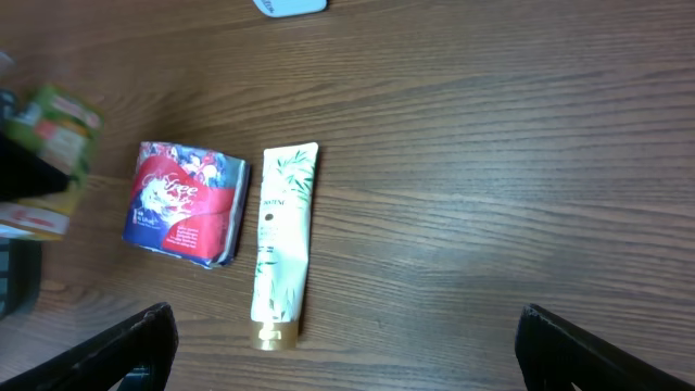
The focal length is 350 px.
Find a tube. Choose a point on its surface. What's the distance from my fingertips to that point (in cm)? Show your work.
Where the fingertips would meet: pixel (343, 323), depth ≈ 9.5 cm
Tube: pixel (288, 161), depth ≈ 38.3 cm
Ahead = object depth − fingertip depth = 38.3 − 9.5 = 28.8 cm
Right of the fingertips ≈ -6.0 cm
Down from the fingertips ≈ -7.0 cm
Total distance = √(ahead² + right² + down²) = √(28.8² + (-6.0)² + (-7.0)²) = 30.2 cm
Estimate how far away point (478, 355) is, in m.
0.319
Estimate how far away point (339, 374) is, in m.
0.358
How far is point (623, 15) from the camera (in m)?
0.315
